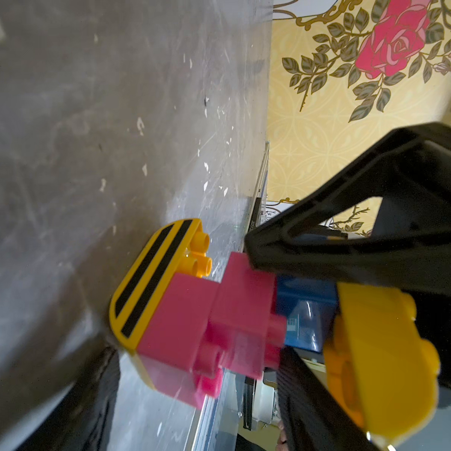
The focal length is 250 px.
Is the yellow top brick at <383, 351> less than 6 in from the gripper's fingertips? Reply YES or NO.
YES
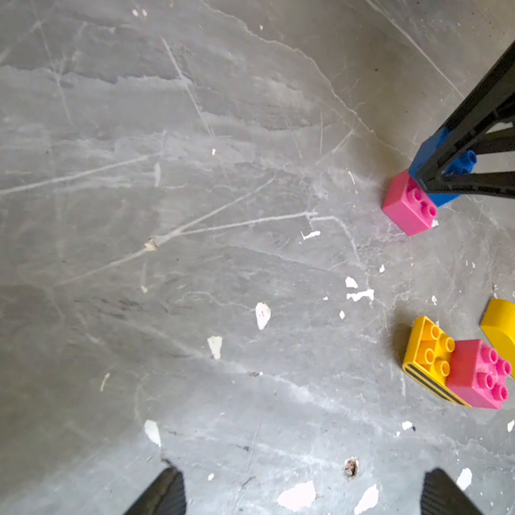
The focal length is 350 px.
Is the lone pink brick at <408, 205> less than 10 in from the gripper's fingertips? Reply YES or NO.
YES
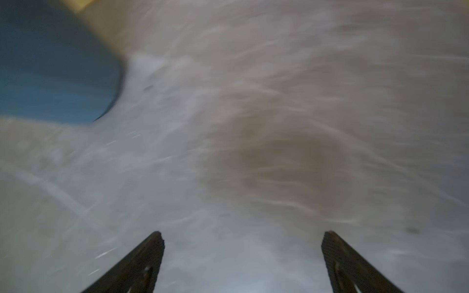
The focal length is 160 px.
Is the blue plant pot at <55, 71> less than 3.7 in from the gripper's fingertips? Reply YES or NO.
NO
